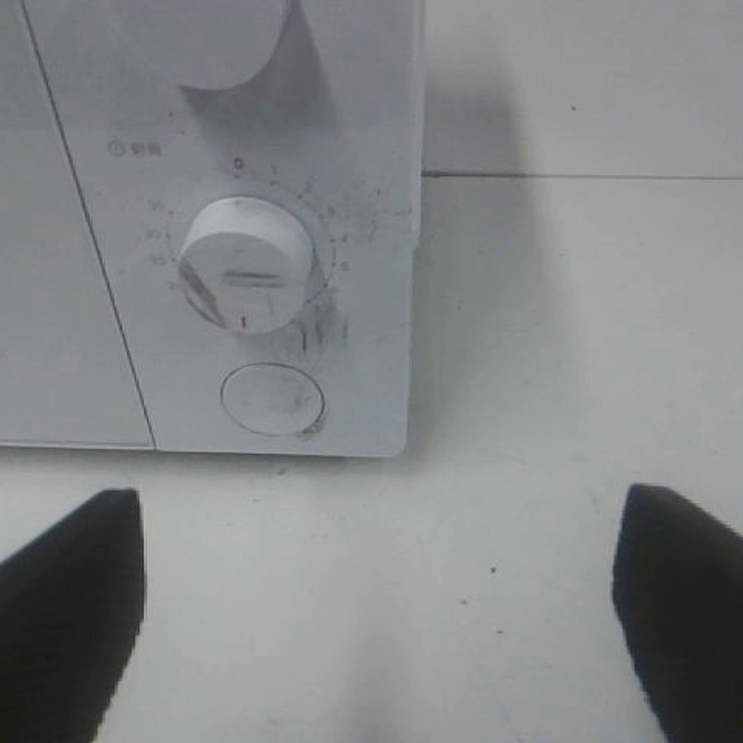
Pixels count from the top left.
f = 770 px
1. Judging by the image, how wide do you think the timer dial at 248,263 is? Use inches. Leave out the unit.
1.5
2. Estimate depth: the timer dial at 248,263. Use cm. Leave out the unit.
21.5
